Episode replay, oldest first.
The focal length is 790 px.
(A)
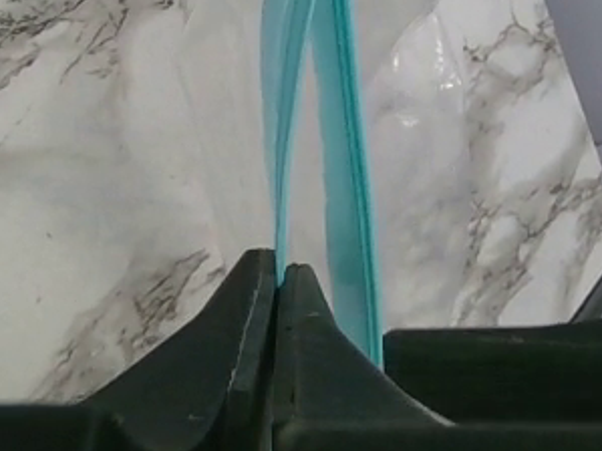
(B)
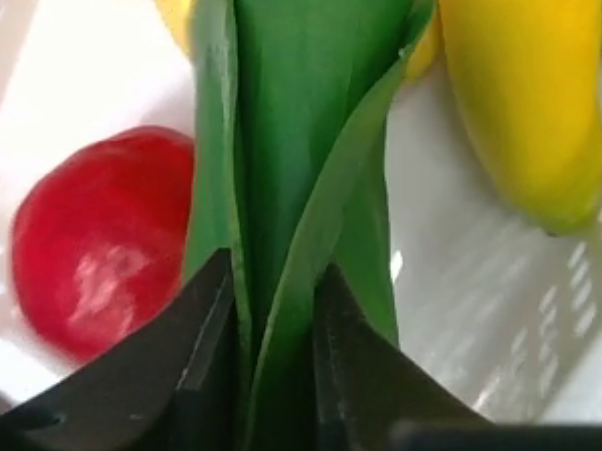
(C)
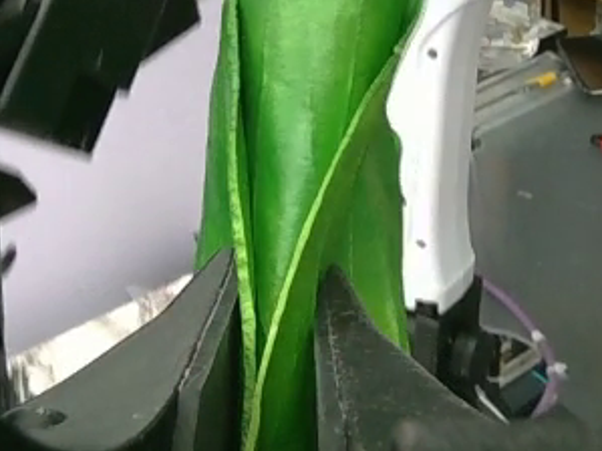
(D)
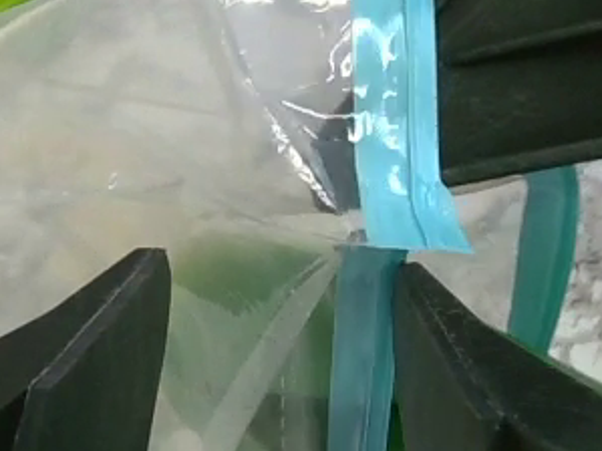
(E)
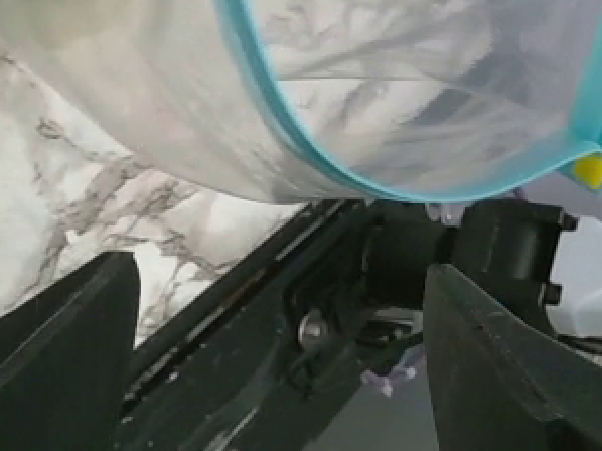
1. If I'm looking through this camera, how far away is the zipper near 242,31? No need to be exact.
Approx. 10 centimeters.
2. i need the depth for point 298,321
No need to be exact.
Approx. 51 centimeters.
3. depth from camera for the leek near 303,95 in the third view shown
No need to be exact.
Approx. 13 centimeters.
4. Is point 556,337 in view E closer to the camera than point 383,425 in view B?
No.
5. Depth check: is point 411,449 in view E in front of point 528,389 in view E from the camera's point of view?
No.
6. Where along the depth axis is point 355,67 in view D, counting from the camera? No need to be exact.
Approx. 15 centimeters.
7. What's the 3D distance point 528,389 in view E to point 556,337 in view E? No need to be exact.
Approx. 42 centimeters.
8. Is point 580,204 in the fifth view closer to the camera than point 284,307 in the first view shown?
No.
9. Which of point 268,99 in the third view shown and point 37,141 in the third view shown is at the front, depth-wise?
Point 268,99 in the third view shown.
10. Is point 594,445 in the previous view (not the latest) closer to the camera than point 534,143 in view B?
Yes.
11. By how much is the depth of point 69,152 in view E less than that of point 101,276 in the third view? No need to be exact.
38 centimeters.
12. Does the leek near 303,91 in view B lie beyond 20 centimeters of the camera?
No.
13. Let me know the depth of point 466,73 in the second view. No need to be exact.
Approx. 18 centimeters.
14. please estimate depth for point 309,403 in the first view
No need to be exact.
Approx. 8 centimeters.
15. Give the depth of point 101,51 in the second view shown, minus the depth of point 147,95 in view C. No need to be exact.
-41 centimeters.
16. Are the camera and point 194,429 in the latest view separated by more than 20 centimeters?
Yes.
